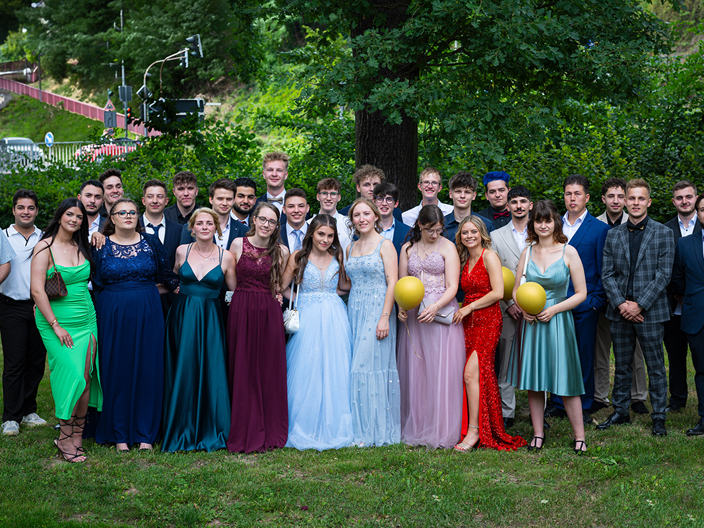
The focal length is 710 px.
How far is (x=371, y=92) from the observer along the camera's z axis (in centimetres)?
808

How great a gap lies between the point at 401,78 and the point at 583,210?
3.03 meters

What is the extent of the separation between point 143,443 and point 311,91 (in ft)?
14.1

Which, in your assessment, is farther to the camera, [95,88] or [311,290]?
[95,88]

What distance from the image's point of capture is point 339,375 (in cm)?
620

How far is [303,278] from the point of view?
6345mm

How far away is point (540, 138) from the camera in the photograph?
815 cm

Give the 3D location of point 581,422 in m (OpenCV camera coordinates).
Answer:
(1.89, 1.31, 5.90)

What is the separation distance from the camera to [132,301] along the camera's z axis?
5969 millimetres

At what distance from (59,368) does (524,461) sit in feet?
12.4

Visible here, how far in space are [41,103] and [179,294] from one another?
5853 cm

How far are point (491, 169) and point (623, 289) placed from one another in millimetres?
6710

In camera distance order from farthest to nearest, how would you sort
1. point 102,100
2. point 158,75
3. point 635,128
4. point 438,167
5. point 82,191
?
1. point 102,100
2. point 158,75
3. point 635,128
4. point 438,167
5. point 82,191

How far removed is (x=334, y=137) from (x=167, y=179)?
10.8 feet

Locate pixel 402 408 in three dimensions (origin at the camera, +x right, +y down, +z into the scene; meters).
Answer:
(0.45, 1.30, 6.41)

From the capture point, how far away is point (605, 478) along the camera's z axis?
531 cm

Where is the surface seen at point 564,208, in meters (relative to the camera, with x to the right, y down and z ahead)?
(3.48, -0.91, 11.72)

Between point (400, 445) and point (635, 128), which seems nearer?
point (400, 445)

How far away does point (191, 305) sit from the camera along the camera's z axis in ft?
20.2

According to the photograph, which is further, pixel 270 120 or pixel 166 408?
pixel 270 120

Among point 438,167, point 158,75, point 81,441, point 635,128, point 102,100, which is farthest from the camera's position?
point 102,100

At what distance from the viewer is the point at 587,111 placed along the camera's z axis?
11.5 metres

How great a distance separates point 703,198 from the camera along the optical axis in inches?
255
